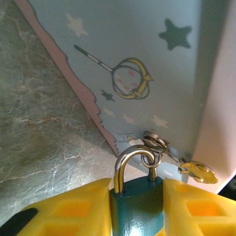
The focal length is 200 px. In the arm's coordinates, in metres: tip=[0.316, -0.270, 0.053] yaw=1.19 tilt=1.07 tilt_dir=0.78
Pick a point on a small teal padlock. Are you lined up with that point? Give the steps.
Small teal padlock: pixel (137, 215)
Going straight down, the gripper lands at: (71, 151)
Offset right in the picture ≈ -0.012 m (measured in the arm's xy plane; from this camera angle, the point appears right of the landing spot)
Offset up in the picture ≈ 0.006 m (measured in the arm's xy plane; from this camera angle, the point appears below the landing spot)
Picture right, in the arm's axes = (cos(yaw), sin(yaw)) = (cos(1.19), sin(1.19)) = (0.372, 0.928)
Picture up, in the arm's axes = (-sin(yaw), cos(yaw)) = (-0.928, 0.372)
Move = offset right × picture right + offset up × picture up = -0.012 × (0.372, 0.928) + 0.006 × (-0.928, 0.372) = (-0.010, -0.009) m
Target = tip + move = (0.316, -0.270) + (-0.010, -0.009) = (0.306, -0.279) m
Distance to move = √((-0.010)² + (-0.009)²) = 0.013 m
Lined up (within 0.02 m)? 0.013 < 0.02, so yes
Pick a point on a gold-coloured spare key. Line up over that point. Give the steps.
Gold-coloured spare key: pixel (198, 172)
Going straight down, the gripper lands at: (71, 151)
Offset right in the picture ≈ 0.011 m
Offset up in the picture ≈ 0.017 m (measured in the arm's xy plane; from this camera angle, the point appears below the landing spot)
Picture right, in the arm's axes = (cos(yaw), sin(yaw)) = (cos(1.19), sin(1.19)) = (0.372, 0.928)
Picture up, in the arm's axes = (-sin(yaw), cos(yaw)) = (-0.928, 0.372)
Move = offset right × picture right + offset up × picture up = 0.011 × (0.372, 0.928) + 0.017 × (-0.928, 0.372) = (-0.012, 0.017) m
Target = tip + move = (0.316, -0.270) + (-0.012, 0.017) = (0.304, -0.253) m
Distance to move = √((-0.012)² + 0.017²) = 0.021 m
Lined up to begin with (within 0.02 m)? 0.021 ≥ 0.02, so no
